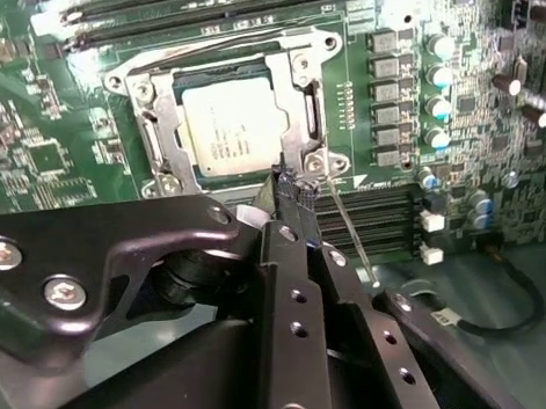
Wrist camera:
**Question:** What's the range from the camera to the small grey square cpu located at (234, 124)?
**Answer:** Approximately 204 mm.

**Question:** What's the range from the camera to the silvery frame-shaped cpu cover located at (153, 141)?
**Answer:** Approximately 209 mm.

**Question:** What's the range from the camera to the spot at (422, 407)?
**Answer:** Approximately 79 mm.

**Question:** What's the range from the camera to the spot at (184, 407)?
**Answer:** Approximately 66 mm.

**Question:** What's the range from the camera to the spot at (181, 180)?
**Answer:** Approximately 218 mm.

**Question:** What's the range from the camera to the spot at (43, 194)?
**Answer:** Approximately 227 mm.

